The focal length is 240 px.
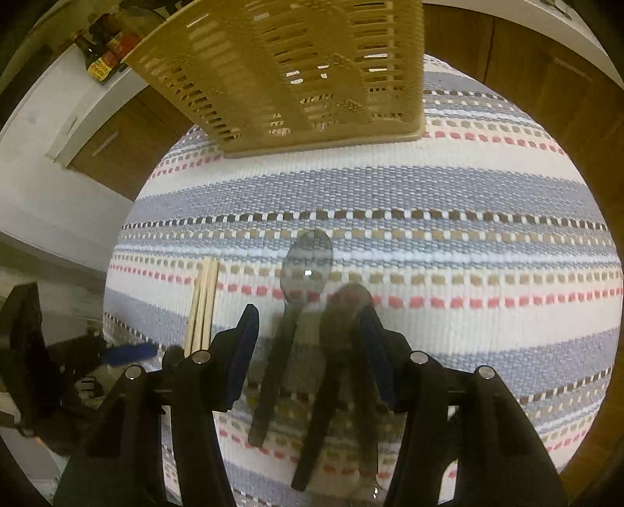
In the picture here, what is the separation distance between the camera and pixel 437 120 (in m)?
0.152

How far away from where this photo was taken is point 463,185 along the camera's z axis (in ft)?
0.446

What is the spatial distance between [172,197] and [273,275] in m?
0.160

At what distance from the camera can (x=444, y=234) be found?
0.440ft

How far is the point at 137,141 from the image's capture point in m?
0.389

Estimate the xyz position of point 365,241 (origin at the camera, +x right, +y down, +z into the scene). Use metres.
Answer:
(0.035, -0.008, 0.150)

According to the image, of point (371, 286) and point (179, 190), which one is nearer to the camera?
point (371, 286)

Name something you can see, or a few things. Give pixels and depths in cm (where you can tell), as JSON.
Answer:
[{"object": "clear spoon", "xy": [306, 269]}, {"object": "tan slotted utensil basket", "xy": [296, 74], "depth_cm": 11.1}]

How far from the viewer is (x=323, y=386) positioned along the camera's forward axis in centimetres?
13.5

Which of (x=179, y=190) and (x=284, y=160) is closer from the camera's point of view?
(x=284, y=160)

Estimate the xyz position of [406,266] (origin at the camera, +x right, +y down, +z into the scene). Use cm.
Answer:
(5.8, 0.8, 13.8)

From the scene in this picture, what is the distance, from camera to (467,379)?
0.217ft

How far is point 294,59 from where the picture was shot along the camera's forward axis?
0.100 m

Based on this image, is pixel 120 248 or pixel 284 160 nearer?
pixel 284 160

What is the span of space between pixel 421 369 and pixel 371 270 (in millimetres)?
80

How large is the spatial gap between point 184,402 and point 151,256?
0.699 feet

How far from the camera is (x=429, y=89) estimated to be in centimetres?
16.1

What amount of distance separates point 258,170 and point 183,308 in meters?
0.137
